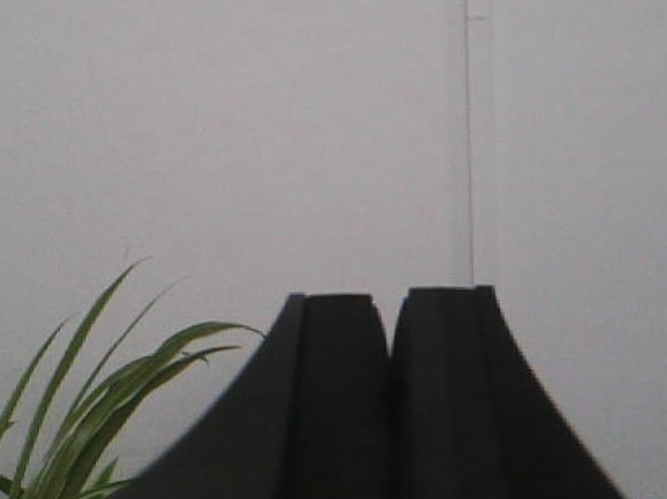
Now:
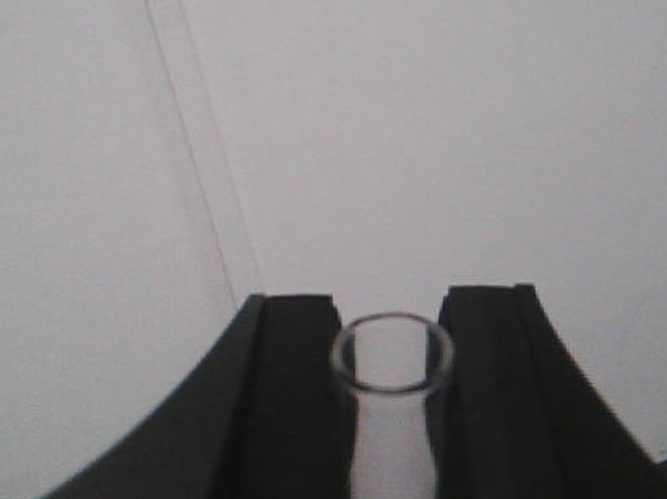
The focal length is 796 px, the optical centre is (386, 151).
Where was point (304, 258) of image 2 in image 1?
[537, 254]
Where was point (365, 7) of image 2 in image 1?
[640, 58]
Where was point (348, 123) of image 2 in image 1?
[601, 151]
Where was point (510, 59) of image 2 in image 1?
out of view
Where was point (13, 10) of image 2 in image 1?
[369, 7]
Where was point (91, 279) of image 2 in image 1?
[370, 223]
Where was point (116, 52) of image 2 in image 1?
[433, 53]
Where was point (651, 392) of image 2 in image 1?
out of view
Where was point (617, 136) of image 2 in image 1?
out of view
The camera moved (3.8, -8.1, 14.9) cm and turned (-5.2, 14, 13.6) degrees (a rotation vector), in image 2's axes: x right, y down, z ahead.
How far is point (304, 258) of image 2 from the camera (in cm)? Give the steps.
Same point in image 1: (537, 254)
Lens distortion: small
Without the rotation = (537, 254) rotated by (5.2, -14, -13.6) degrees = (353, 166)
Parallax in y = 166 - 258 = -92 px
Pixels from centre = 166 - 151 = 15 px
Depth = (focal length * move down - pixels from centre * move ahead) / parallax = (796 * (-8.1) - 15 * 14.9) / (-92) = (-6447.6 - 223.5) / (-92) = -6671.1 / (-92) = 72.5 cm
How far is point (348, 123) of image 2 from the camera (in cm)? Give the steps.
Same point in image 1: (601, 151)
Lens distortion: small
Without the rotation = (601, 151) rotated by (5.2, -14, -13.6) degrees = (390, 53)
Parallax in y = 53 - 123 = -70 px
Pixels from centre = 53 - 151 = -98 px
Depth = (focal length * move down - pixels from centre * move ahead) / parallax = (796 * (-8.1) - (-98) * 14.9) / (-70) = (-6447.6 - (-1460.2)) / (-70) = -4987.4 / (-70) = 71.2 cm
